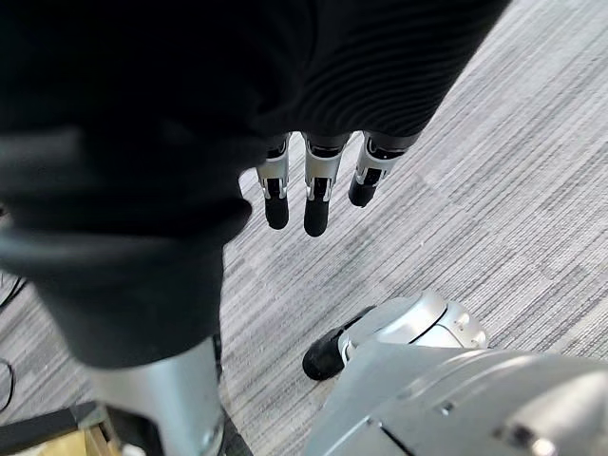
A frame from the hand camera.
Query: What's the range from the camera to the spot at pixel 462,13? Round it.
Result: 2 in.
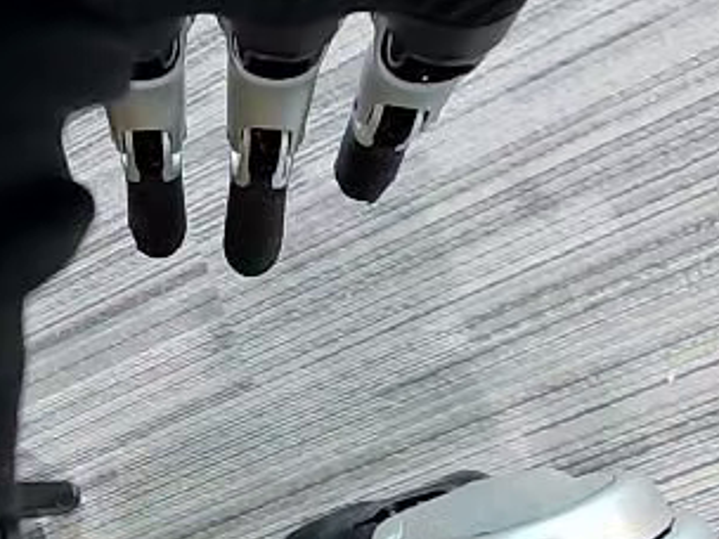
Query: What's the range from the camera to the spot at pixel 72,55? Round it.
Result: 2 in.
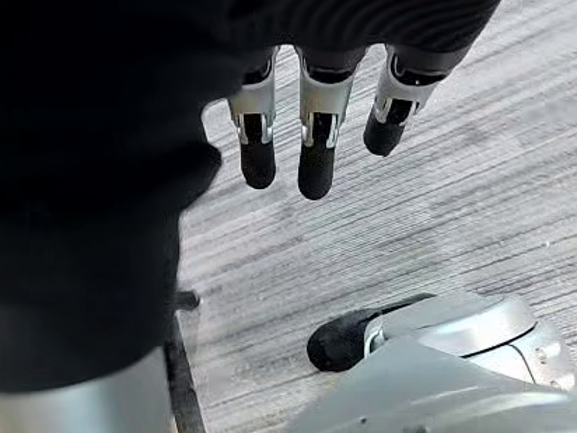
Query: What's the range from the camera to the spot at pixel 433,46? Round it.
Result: 4 in.
